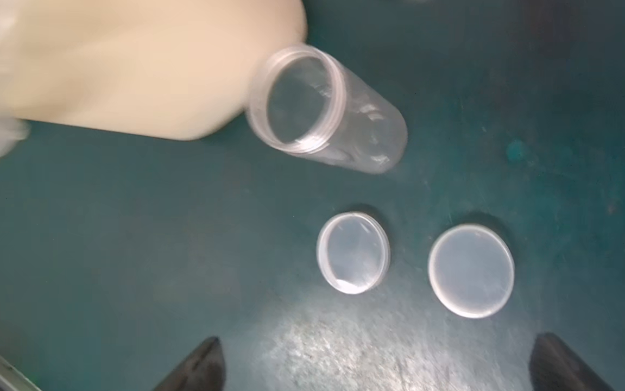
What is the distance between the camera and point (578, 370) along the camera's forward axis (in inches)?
3.07

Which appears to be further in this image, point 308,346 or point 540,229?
point 308,346

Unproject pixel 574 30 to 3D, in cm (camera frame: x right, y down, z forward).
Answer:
(18.1, -10.6, 21.5)

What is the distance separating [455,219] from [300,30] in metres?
0.200

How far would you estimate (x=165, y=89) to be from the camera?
0.279 m

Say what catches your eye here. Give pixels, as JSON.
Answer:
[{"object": "empty jar", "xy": [325, 110]}]

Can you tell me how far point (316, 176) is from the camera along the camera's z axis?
31.4cm

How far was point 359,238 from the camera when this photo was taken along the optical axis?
284 millimetres

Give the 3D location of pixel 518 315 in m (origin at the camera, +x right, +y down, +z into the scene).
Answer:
(0.137, 0.074, 0.230)

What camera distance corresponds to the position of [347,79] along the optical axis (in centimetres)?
19.0

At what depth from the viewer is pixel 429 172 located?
264mm

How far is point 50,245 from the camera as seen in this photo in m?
0.484

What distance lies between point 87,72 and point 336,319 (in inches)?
8.89

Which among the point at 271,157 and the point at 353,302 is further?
the point at 271,157

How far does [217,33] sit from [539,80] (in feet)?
0.744

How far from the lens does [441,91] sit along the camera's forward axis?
0.856 ft

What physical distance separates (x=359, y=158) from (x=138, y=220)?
0.895ft

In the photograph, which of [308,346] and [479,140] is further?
[308,346]
